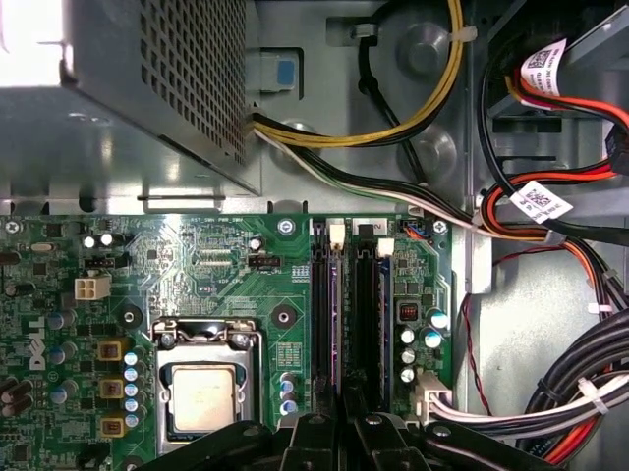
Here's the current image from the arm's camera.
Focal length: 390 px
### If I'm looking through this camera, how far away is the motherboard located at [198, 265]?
It's about 18.7 centimetres away.

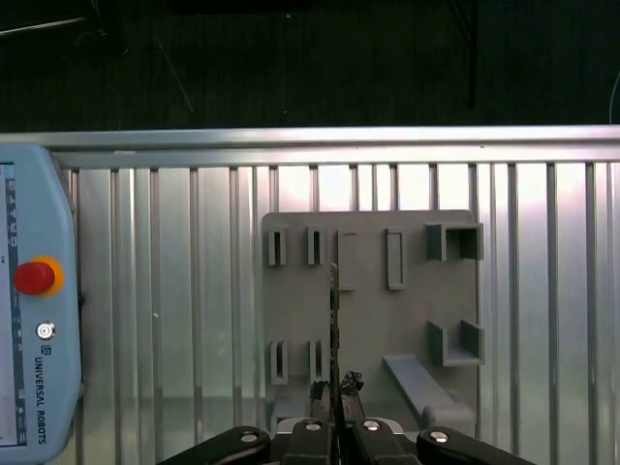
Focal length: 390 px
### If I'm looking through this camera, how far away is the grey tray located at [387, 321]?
It's about 37.3 centimetres away.

